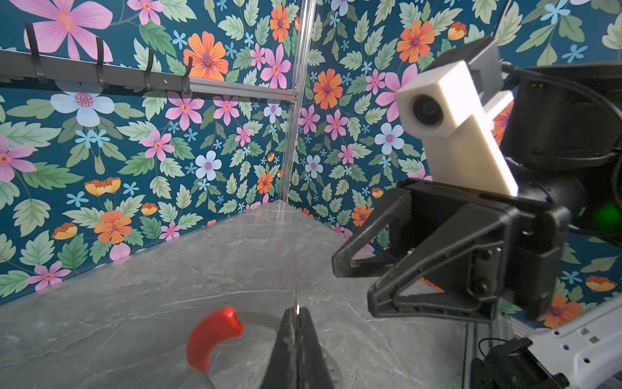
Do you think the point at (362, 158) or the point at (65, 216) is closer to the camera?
point at (65, 216)

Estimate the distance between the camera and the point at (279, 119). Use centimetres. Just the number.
82.4

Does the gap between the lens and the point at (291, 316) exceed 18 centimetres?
no

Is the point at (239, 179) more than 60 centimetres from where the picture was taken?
yes

